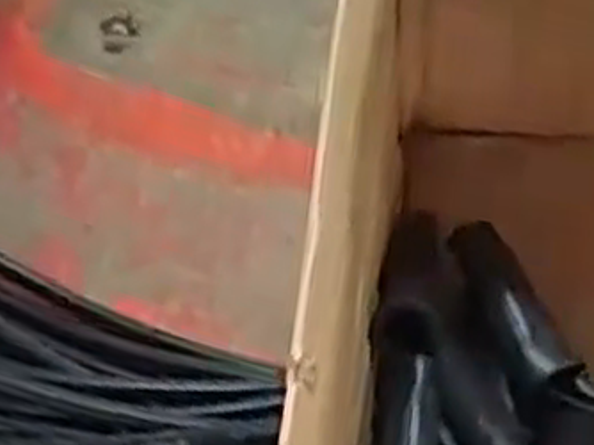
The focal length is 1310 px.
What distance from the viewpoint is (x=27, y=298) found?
0.544m

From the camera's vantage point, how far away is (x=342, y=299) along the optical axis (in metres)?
0.323

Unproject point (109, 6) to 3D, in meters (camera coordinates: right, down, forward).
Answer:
(-0.096, -0.110, 0.680)

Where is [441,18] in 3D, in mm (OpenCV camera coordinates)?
(44, -62, 402)

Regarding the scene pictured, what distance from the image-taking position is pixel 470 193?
47.9 centimetres

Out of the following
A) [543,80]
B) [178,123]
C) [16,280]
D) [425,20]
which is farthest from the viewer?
[178,123]

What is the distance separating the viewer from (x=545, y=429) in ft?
1.378

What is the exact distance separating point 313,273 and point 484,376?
139mm

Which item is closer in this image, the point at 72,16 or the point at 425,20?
the point at 425,20

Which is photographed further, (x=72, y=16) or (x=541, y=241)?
(x=72, y=16)

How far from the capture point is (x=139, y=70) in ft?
2.152

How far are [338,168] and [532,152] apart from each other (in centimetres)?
17.8

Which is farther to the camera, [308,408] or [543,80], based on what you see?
[543,80]

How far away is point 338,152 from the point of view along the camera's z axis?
1.075ft

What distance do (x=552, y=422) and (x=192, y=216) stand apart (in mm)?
232

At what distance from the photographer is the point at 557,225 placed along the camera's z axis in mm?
481

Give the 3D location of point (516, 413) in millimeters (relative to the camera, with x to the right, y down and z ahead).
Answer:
(72, 63, 427)

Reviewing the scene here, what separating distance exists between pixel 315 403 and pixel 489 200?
19.3 cm

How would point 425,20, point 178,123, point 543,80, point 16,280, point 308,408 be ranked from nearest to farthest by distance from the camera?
1. point 308,408
2. point 425,20
3. point 543,80
4. point 16,280
5. point 178,123

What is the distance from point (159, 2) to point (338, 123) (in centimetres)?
36.5

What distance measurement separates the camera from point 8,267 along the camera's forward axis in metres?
0.559

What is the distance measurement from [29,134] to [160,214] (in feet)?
0.266

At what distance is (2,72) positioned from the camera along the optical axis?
0.656 metres
